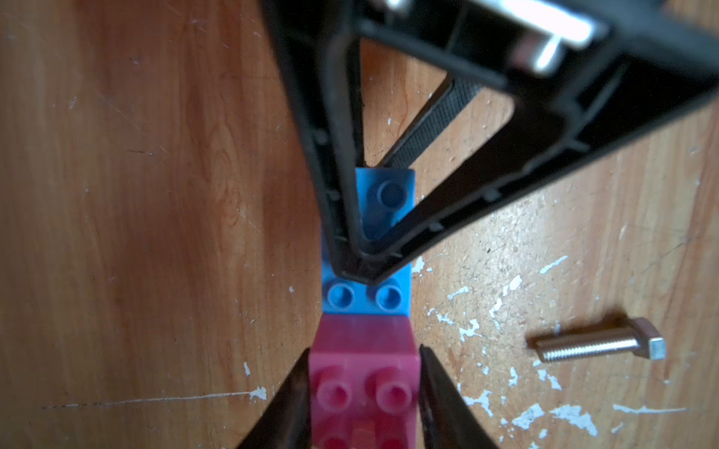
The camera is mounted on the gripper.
Horizontally in the image, the pink brick at (363, 354) is, relative to the grey metal bolt at (637, 337), to the left.
toward the pink brick at (363, 354), the camera-relative depth direction for the grey metal bolt at (637, 337): closer
